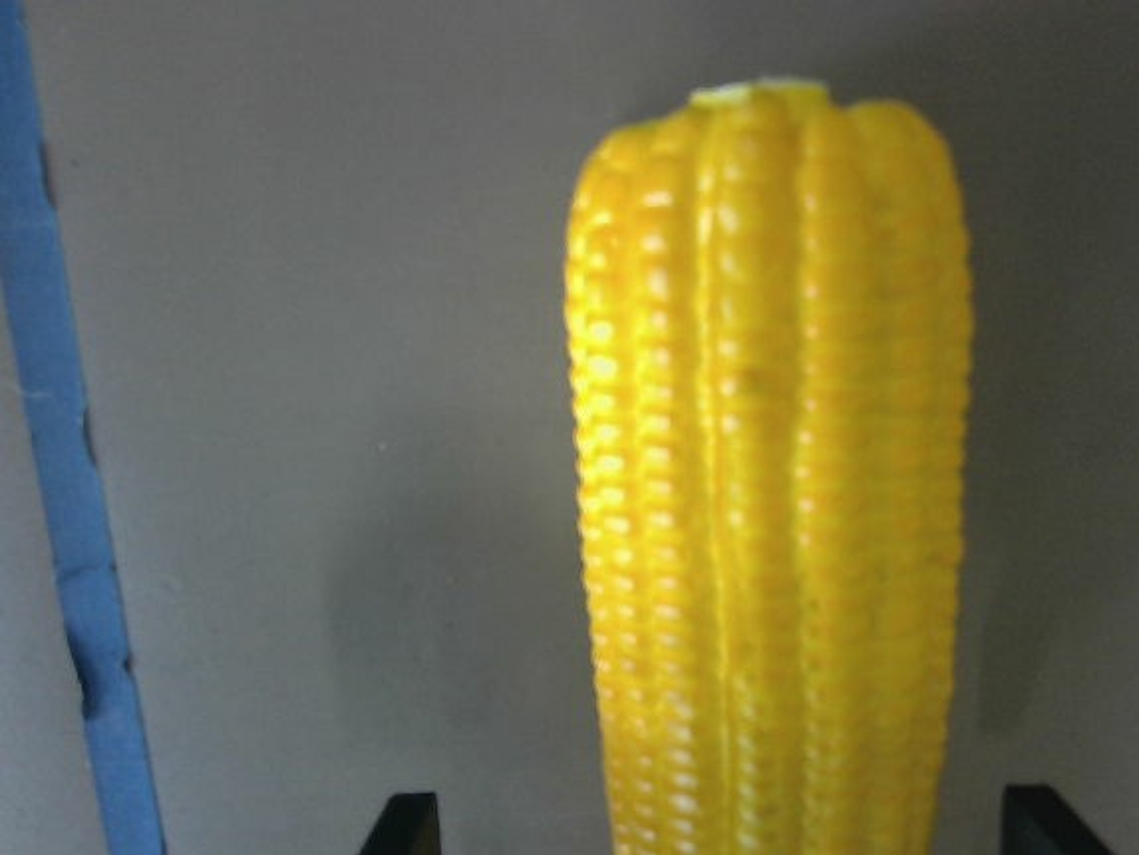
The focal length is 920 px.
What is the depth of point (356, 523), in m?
0.150
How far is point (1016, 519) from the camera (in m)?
0.154
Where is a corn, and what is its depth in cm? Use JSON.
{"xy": [766, 517], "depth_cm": 10.3}
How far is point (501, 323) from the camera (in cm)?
14.2
